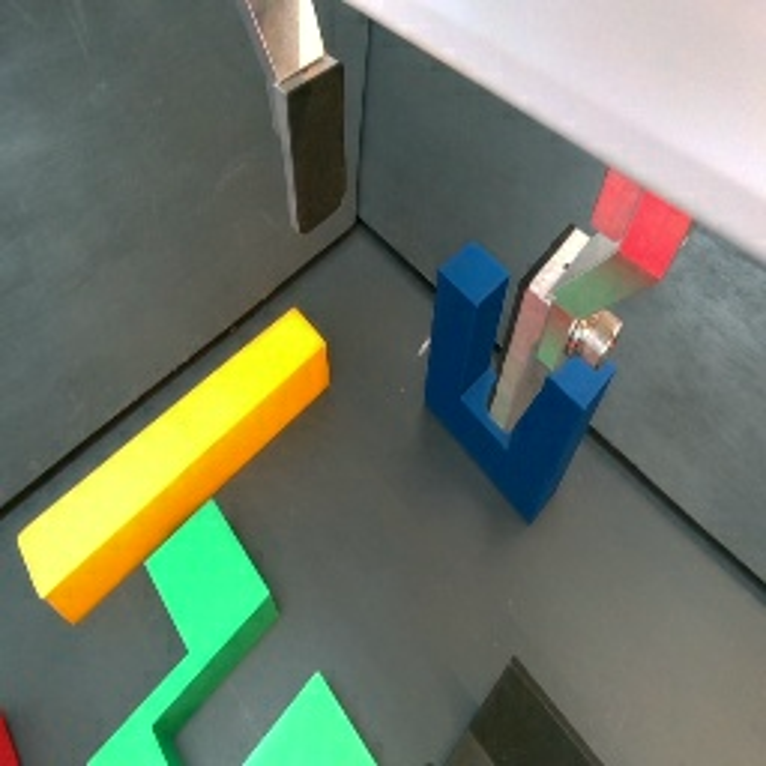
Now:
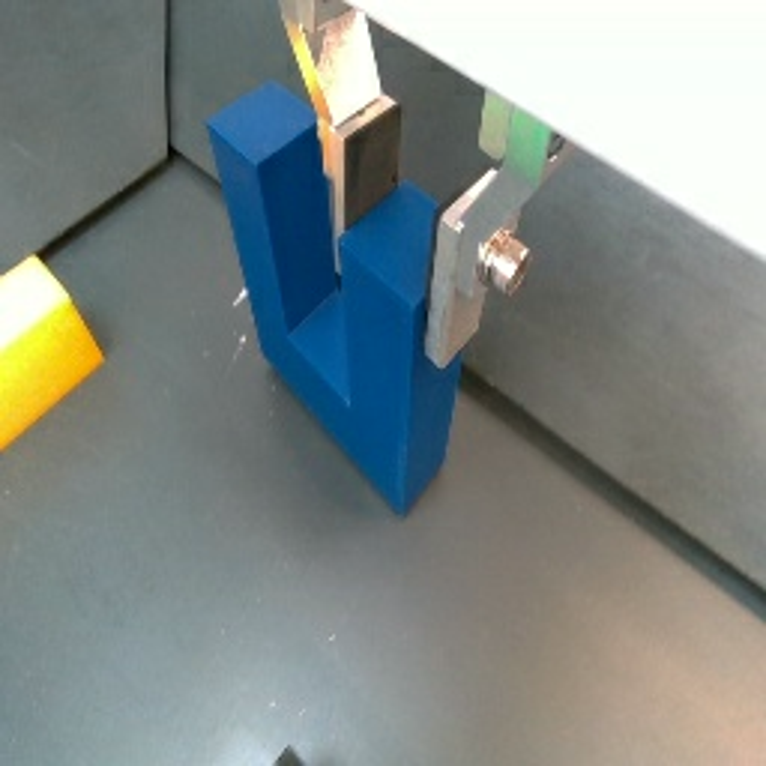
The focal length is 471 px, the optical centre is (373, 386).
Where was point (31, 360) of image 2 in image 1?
[298, 383]
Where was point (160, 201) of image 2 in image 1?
[351, 260]
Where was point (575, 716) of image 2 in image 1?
[673, 676]
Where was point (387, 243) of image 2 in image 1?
[592, 369]
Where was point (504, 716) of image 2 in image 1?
[626, 668]
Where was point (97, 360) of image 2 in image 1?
[325, 385]
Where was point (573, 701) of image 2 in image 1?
[671, 667]
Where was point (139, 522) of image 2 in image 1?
[372, 506]
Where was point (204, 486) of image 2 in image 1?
[415, 488]
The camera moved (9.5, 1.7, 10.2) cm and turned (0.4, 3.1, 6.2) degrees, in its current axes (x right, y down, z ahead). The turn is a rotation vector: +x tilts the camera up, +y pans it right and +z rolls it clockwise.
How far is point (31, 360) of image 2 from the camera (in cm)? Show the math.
In image 1: (298, 383)
Lens distortion: small
With the camera's turn undone = (298, 383) rotated by (-0.4, -3.1, -6.2) degrees = (272, 396)
Shift in x = 272 − 31 = 241 px
Pixels from centre = 272 − 373 = -101 px
Depth = (focal length × move right − pixels from centre × move ahead) ÷ shift = (471 × 9.5 − (-101) × 10.2) ÷ 241 = (4474.5 − (-1030.2)) ÷ 241 = 5504.7 ÷ 241 = 22.8 cm
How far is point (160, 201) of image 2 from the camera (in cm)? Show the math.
In image 1: (351, 260)
Lens distortion: small, but non-square pixels can throw off triangulation
Depth by eye ≈ 31.9 cm
